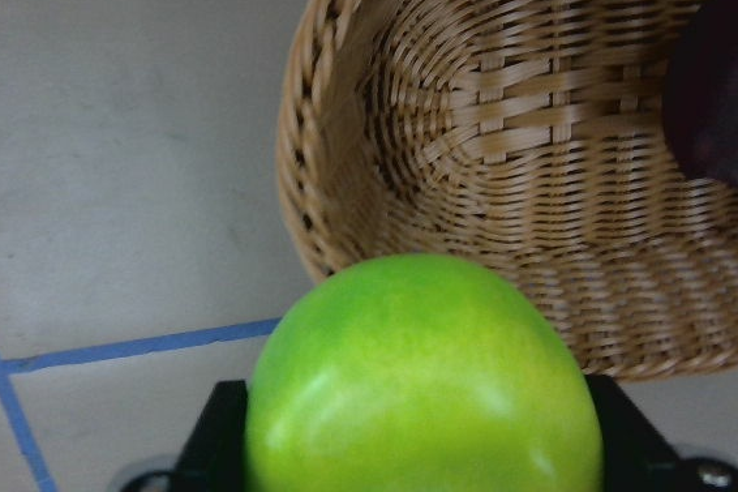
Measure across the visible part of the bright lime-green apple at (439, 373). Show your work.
Physical span: about 7.9 cm
Opposite edges: (254, 373), (580, 373)
Apparent span = 580 - 254 = 326 px
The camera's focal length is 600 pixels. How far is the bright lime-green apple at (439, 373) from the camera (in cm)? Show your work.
Distance from the camera = focal length * physical span / apparent span = 600 * 7.9 / 326 = 14.5 cm
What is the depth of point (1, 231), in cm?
29.9
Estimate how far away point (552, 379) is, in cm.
13.8
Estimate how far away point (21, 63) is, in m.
0.269
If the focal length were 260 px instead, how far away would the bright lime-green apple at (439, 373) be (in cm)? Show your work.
Distance from the camera = focal length * physical span / apparent span = 260 * 7.9 / 326 = 6.3 cm
